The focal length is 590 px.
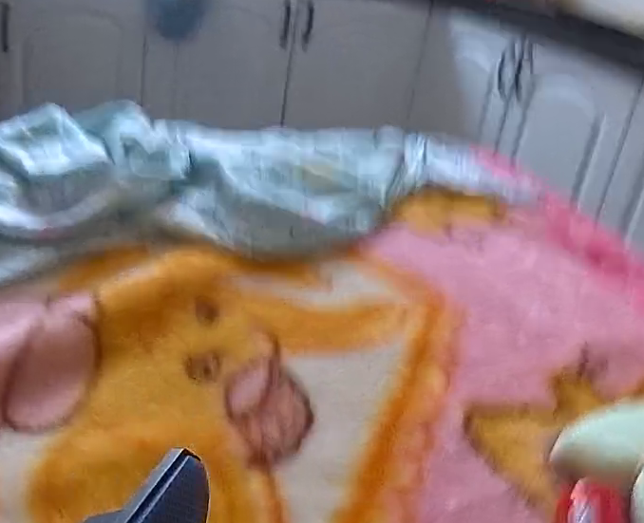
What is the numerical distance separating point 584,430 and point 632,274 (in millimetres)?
280

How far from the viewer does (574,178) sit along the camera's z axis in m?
1.208

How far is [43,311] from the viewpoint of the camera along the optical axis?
0.343 metres

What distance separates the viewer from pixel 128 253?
0.423 metres

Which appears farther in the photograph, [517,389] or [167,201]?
[167,201]

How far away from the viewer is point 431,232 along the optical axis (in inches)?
20.82

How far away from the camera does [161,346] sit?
0.346 metres

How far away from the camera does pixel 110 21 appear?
4.448 feet

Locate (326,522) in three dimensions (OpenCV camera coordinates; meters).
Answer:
(-0.002, 0.119, 0.251)

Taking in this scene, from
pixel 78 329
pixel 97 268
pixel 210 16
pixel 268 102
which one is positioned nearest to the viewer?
pixel 78 329

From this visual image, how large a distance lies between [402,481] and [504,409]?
9.1cm

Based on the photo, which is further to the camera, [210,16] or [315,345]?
[210,16]

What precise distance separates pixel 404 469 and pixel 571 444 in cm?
9.1

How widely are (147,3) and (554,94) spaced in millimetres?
1039

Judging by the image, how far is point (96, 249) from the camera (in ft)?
1.373

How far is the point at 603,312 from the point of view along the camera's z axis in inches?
17.38

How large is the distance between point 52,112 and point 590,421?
0.560 m

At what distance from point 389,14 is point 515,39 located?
0.440 m

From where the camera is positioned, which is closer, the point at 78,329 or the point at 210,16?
the point at 78,329

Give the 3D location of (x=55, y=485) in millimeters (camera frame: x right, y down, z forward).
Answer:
(-134, 103, 248)

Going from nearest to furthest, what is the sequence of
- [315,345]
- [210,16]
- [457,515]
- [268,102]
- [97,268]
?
1. [457,515]
2. [315,345]
3. [97,268]
4. [210,16]
5. [268,102]

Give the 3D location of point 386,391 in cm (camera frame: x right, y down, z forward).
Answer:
(3.7, 7.6, 33.5)

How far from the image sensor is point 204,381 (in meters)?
0.325
